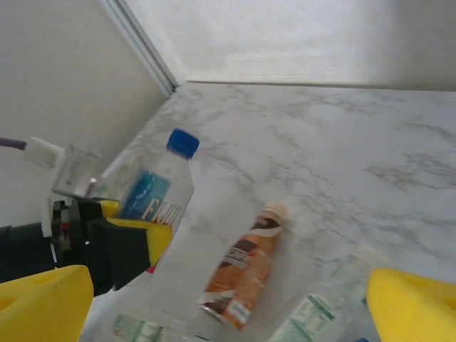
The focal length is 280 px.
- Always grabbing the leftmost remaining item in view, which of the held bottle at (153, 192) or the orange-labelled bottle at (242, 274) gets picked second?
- The orange-labelled bottle
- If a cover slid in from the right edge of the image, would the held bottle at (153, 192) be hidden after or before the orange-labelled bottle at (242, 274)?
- After
